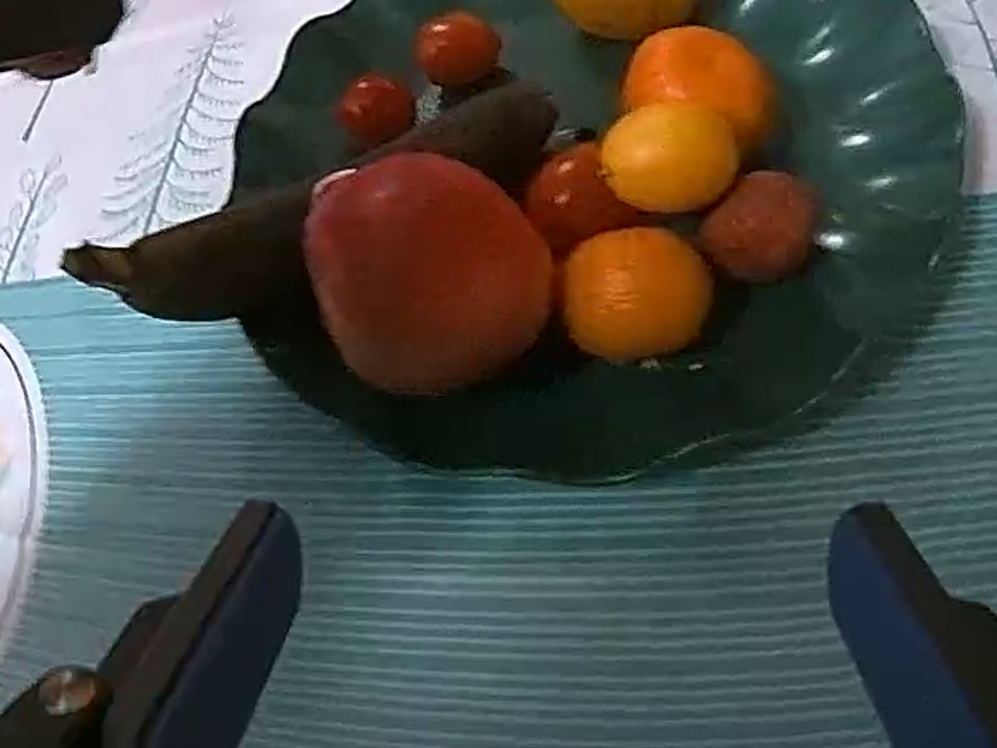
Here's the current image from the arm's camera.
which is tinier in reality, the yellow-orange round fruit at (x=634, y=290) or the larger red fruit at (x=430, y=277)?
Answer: The yellow-orange round fruit
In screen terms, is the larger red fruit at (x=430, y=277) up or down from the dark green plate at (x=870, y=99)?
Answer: Down
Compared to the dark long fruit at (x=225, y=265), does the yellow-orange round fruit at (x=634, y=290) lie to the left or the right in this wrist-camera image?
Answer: Right
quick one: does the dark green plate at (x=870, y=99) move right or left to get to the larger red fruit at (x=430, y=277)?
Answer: Left
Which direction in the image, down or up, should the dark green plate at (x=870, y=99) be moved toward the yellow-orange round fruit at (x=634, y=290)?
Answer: Down
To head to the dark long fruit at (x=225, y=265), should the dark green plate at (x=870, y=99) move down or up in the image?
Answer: Down
